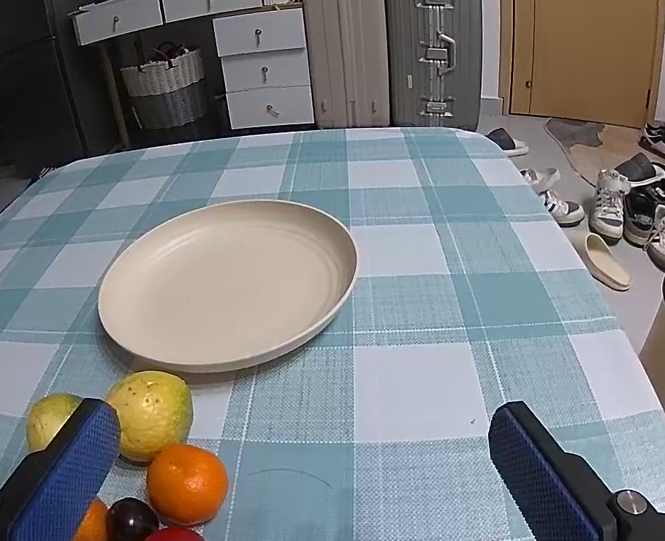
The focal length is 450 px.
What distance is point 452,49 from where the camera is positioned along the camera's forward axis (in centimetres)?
161.2

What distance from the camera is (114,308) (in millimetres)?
332

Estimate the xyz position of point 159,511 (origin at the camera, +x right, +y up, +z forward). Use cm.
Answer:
(-8.9, -12.6, 19.8)

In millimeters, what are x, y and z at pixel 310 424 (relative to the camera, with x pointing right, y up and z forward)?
(-13, -94, 265)

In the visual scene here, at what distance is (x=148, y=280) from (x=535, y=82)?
2452 millimetres

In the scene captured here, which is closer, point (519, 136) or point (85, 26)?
point (85, 26)

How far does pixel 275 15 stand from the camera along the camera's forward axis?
1608 mm

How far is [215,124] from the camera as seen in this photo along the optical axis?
6.664 ft

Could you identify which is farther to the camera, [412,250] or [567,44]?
[567,44]

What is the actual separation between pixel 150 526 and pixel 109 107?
92.25 inches

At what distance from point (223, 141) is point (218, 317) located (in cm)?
42.2

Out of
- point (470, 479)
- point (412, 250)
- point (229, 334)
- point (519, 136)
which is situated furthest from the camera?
point (519, 136)

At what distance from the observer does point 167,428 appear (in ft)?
0.73

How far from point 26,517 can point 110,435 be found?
0.136 ft

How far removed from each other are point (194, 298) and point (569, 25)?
2.54 meters

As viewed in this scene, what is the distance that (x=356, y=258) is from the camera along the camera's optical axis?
1.148ft

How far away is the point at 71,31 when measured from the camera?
1.67 meters

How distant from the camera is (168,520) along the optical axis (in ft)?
0.68

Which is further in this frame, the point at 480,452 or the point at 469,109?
the point at 469,109

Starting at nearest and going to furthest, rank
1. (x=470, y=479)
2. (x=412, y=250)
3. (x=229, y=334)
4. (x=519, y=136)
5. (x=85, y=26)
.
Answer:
(x=470, y=479) → (x=229, y=334) → (x=412, y=250) → (x=85, y=26) → (x=519, y=136)

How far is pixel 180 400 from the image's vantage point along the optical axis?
238 millimetres

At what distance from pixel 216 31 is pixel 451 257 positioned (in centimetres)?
170.3

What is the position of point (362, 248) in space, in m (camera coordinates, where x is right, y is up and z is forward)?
(0.028, 0.020, 0.414)
